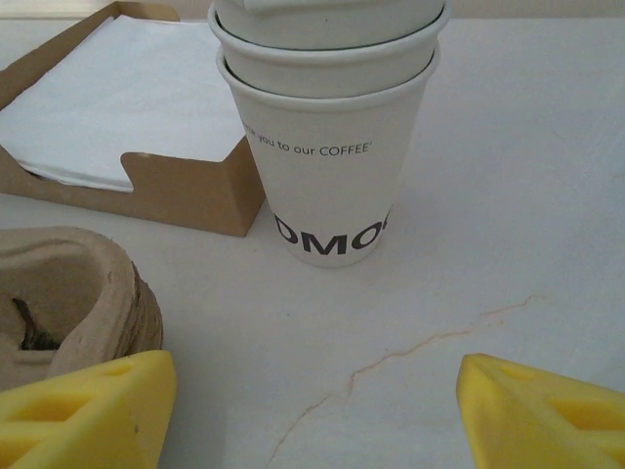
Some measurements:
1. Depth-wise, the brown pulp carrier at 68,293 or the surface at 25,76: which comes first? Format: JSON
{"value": "brown pulp carrier at 68,293"}
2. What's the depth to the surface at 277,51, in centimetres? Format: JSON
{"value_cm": 11.6}
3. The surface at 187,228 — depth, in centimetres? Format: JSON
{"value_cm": 24.0}
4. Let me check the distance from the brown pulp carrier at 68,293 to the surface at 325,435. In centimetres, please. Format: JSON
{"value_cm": 11.5}
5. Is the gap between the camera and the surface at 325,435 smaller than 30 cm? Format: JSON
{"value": true}
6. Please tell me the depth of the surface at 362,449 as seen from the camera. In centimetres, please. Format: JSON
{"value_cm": 15.4}
